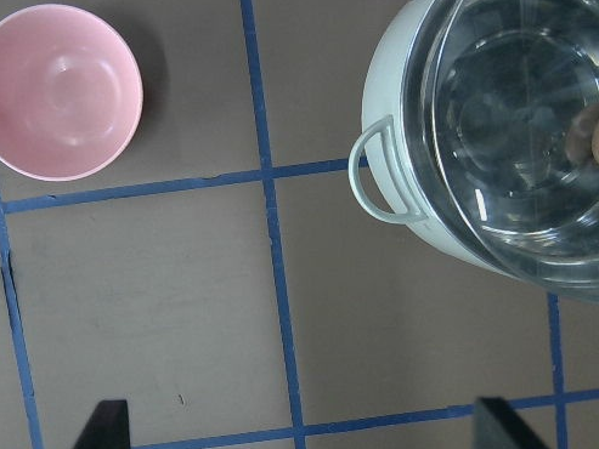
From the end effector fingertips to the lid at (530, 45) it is 391 millimeters.
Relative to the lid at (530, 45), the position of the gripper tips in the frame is lower.
